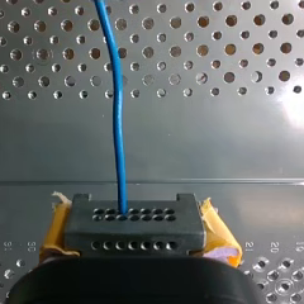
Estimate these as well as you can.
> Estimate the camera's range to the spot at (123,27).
11.2 in
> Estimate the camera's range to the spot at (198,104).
11.6 in
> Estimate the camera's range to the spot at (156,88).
11.5 in
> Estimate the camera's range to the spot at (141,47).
11.3 in
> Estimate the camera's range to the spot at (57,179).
11.9 in
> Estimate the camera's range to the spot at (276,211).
12.2 in
